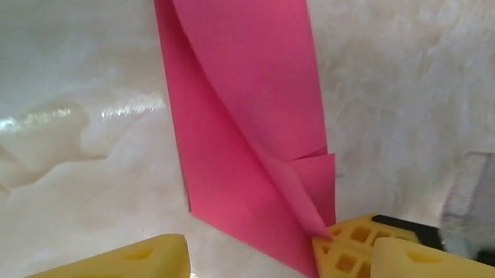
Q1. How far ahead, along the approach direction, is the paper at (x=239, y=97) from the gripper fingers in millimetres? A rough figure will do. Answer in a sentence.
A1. The forward offset of the paper from the gripper's fingertips along the tool axis is 111 mm.

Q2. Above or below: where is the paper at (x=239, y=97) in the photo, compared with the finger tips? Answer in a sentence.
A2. The paper at (x=239, y=97) appears above the finger tips in the photo.

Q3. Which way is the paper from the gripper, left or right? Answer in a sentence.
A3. To reach the paper, the hand has to go left.

